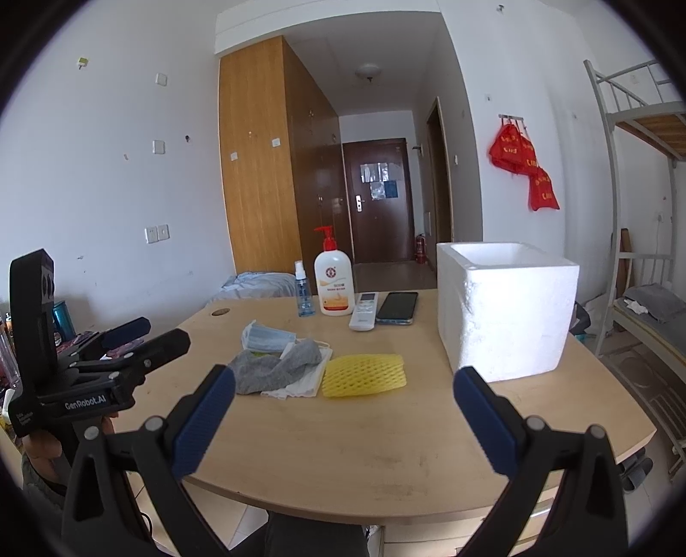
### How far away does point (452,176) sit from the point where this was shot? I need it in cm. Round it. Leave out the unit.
202

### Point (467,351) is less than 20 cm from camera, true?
No

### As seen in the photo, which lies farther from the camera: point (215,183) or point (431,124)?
point (431,124)

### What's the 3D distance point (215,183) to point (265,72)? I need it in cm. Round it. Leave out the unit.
99

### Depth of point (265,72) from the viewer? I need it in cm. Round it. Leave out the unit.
143

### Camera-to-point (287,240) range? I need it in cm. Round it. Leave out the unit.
186

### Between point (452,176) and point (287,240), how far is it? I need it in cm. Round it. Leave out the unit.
152

